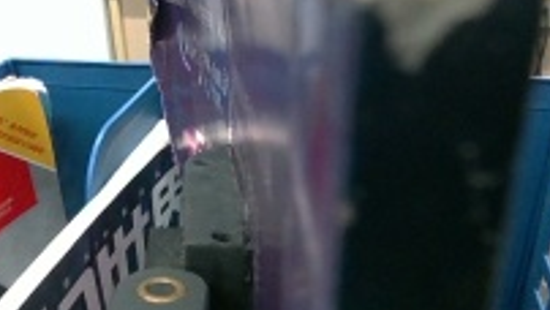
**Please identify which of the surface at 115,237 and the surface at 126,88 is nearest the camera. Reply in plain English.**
Going with the surface at 115,237.

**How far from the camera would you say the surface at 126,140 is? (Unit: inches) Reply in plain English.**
About 8.8 in from the camera.

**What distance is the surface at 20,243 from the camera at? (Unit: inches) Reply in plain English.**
It's about 10.4 in away.

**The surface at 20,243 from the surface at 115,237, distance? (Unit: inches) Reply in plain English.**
Somewhere around 3.5 in.

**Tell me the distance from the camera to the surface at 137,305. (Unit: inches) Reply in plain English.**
It's about 2.7 in away.

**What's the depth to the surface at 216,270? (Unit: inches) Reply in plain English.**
It's 3.2 in away.

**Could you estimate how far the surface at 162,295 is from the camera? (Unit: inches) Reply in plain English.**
Estimated at 2.9 in.

